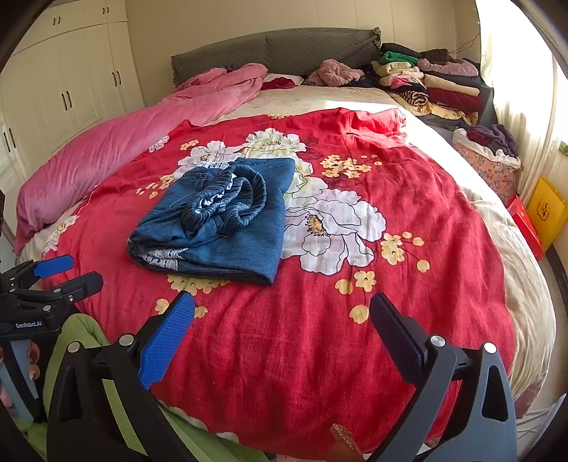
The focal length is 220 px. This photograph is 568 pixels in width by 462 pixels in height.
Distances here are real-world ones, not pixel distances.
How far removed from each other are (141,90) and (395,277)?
11.055ft

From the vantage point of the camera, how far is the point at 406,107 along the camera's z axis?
46.30 inches

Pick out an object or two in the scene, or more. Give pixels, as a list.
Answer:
- fabric basket [494,170]

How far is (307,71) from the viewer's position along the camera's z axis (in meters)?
1.56

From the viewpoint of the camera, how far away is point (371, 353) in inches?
5.91

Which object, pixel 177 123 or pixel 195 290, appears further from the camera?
pixel 177 123

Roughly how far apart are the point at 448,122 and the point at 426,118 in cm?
19.5

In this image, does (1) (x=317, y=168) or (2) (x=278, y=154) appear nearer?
(1) (x=317, y=168)

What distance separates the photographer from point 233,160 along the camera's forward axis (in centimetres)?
40.7

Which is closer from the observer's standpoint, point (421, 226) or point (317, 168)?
point (421, 226)

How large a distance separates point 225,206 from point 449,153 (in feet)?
1.87

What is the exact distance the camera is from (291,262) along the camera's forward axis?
8.73 inches

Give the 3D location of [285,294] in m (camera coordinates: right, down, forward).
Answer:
(0.003, 0.057, 0.198)

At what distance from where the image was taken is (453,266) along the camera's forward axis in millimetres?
182

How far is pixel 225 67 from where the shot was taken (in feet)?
5.41

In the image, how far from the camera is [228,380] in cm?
15.6

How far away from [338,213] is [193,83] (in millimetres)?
1408

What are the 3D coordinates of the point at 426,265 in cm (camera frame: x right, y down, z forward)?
(15.4, 3.4, 19.4)
